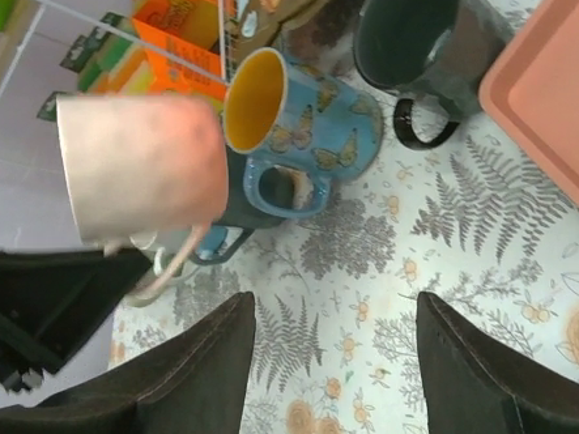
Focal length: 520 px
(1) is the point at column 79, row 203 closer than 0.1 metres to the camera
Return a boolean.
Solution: False
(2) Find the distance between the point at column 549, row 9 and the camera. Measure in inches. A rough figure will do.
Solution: That's 12 inches.
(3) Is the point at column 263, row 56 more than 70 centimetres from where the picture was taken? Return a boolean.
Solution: False
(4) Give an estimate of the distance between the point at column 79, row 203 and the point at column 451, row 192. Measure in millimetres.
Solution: 261 millimetres or so.
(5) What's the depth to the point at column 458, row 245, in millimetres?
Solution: Looks like 380 millimetres.
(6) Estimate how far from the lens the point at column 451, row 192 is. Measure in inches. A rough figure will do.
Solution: 15 inches.
